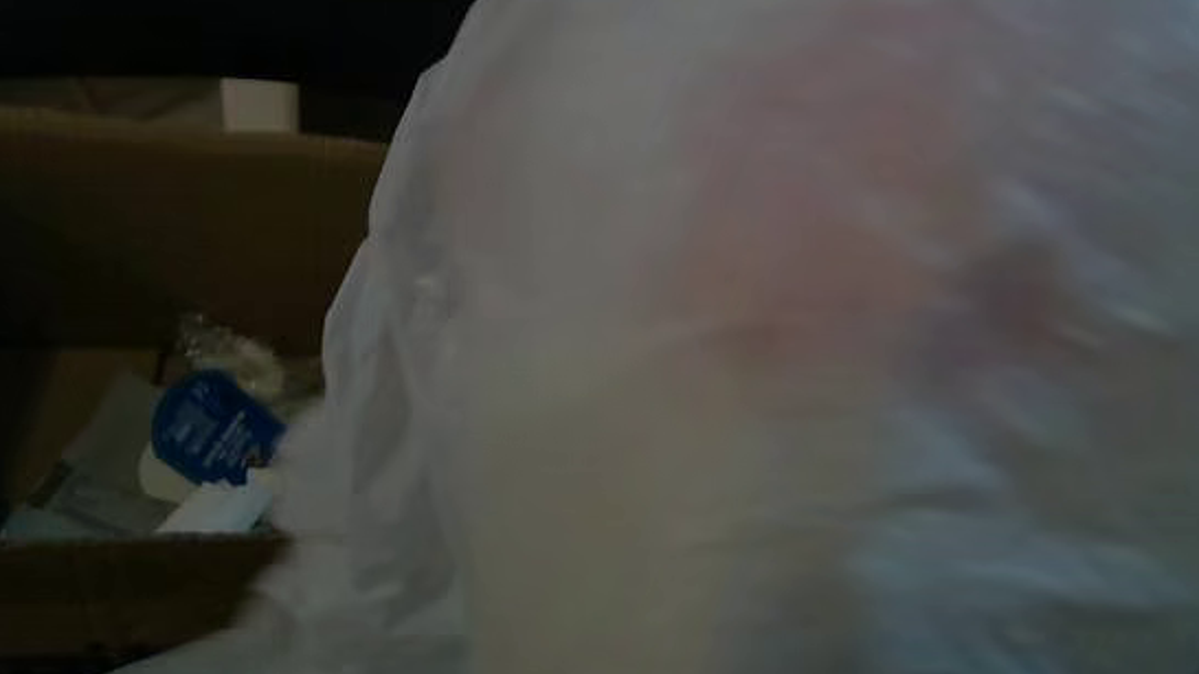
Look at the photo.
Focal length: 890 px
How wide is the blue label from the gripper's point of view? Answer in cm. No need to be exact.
6
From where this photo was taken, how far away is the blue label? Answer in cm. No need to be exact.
51
